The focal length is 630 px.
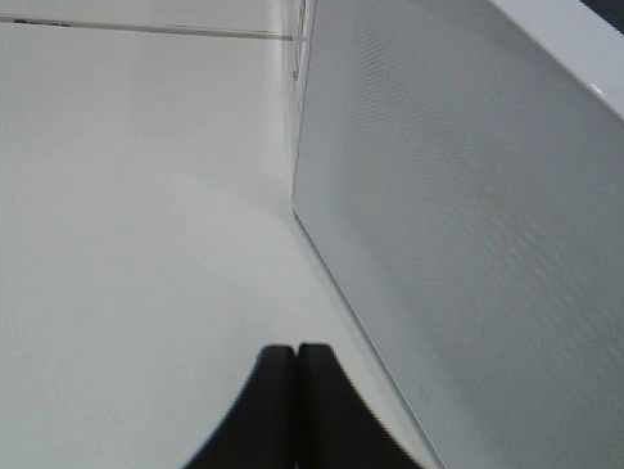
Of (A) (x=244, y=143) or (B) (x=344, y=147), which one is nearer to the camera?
(B) (x=344, y=147)

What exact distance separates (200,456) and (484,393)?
0.244 meters

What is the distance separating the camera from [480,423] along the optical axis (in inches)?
12.30

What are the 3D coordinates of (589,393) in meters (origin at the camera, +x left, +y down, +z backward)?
(-0.101, 0.058, -0.235)

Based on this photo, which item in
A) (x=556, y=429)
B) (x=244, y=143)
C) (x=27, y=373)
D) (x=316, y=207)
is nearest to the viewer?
(x=556, y=429)

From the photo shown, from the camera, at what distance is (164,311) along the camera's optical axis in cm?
41.3

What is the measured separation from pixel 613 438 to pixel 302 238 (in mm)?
264

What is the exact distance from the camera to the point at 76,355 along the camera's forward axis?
390mm

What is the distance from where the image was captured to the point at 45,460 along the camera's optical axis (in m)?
0.349

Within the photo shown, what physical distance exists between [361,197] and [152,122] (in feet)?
0.791

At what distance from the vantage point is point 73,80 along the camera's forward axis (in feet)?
1.807

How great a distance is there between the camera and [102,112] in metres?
0.528

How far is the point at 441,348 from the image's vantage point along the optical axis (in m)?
0.328

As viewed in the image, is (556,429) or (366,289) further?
(366,289)

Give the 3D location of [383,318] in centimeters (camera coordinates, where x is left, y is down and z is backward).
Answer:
(-4.3, 5.0, -38.2)

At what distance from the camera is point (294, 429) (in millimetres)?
99

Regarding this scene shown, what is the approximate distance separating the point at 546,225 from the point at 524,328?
0.050 meters

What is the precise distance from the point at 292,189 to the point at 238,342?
138mm

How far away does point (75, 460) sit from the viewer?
0.351 meters

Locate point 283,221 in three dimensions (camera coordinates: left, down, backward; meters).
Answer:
(0.021, -0.010, -0.468)

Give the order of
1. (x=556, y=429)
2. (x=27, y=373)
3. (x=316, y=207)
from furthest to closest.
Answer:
(x=316, y=207) > (x=27, y=373) > (x=556, y=429)

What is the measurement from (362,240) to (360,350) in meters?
0.077
